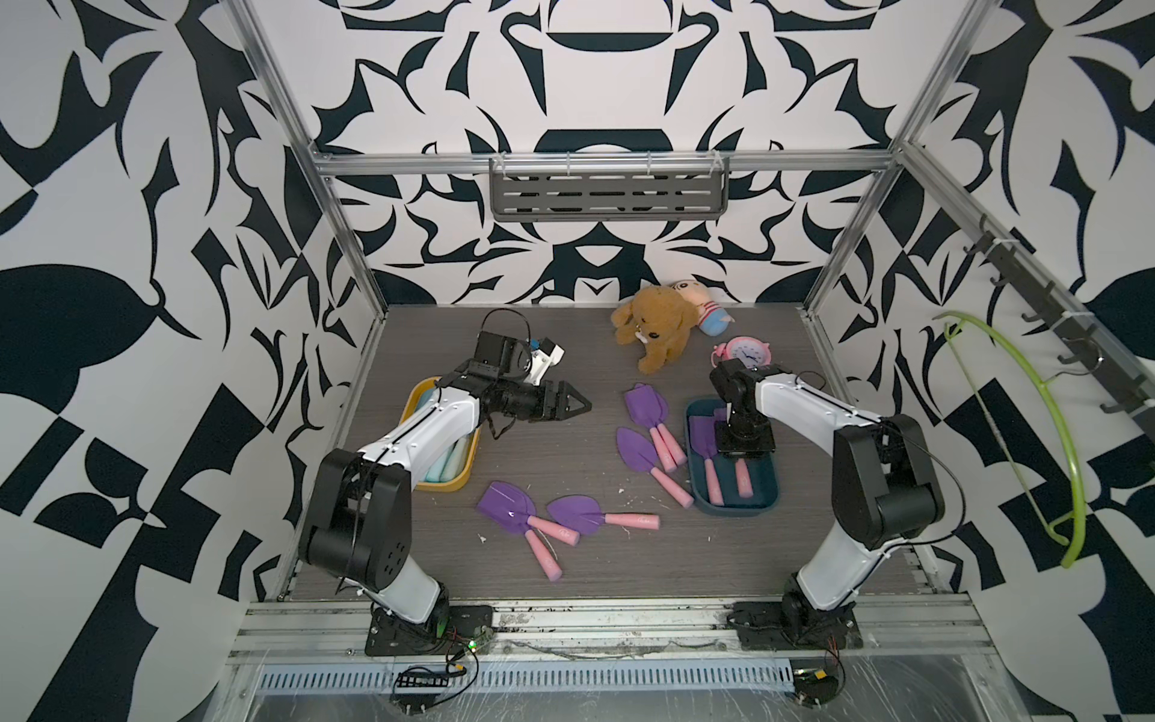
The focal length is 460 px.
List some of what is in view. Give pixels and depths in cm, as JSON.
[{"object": "brown plush dog", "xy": [660, 320], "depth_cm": 97.0}, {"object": "small pig doll", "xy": [714, 320], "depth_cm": 111.9}]
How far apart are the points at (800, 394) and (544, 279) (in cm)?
75.0
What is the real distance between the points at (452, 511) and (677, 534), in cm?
43.4
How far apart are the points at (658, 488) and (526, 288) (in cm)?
62.4
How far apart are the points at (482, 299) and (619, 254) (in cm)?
39.7
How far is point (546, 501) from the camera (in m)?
0.883
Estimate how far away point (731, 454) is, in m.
0.835
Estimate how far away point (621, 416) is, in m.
1.016
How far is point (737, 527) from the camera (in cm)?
87.0
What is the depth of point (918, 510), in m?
0.491
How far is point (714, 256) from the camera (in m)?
1.171
